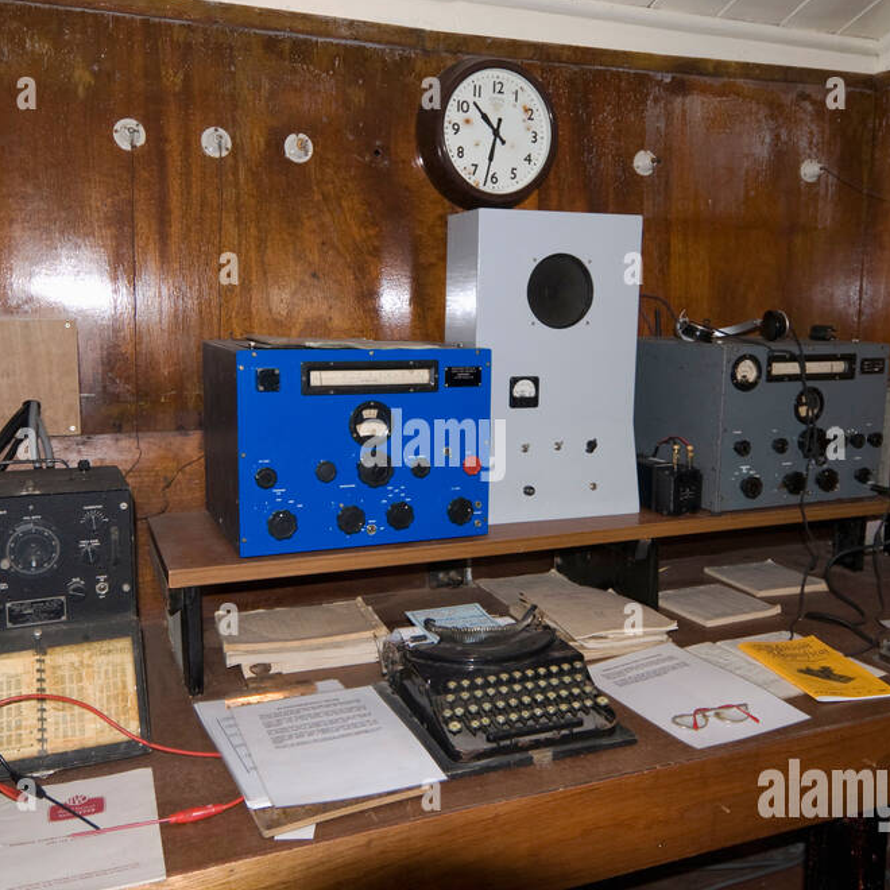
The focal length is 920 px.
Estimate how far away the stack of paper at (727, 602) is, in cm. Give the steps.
Edge pixels: (658, 600), (781, 610)
True size ≈ 29.0 cm
Size in the image = √((781 - 658)² + (610 - 600)²) = 123 px
Depth = focal length · true size / size in the image = 920 · 29.0 / 123 = 216.9 cm
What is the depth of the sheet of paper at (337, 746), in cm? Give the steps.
Edge pixels: (232, 710), (444, 775)
True size ≈ 35.8 cm
Size in the image = √((444 - 232)² + (775 - 710)²) = 222 px
Depth = focal length · true size / size in the image = 920 · 35.8 / 222 = 148.4 cm
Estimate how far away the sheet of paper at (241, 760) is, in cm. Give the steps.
Edge pixels: (271, 691), (272, 839)
True size ≈ 23.8 cm
Size in the image = √((272 - 271)² + (839 - 691)²) = 148 px
Depth = focal length · true size / size in the image = 920 · 23.8 / 148 = 147.9 cm
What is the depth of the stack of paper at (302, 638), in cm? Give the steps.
Edge pixels: (220, 639), (389, 631)
True size ≈ 34.1 cm
Size in the image = √((389 - 220)² + (639 - 631)²) = 169 px
Depth = focal length · true size / size in the image = 920 · 34.1 / 169 = 185.6 cm
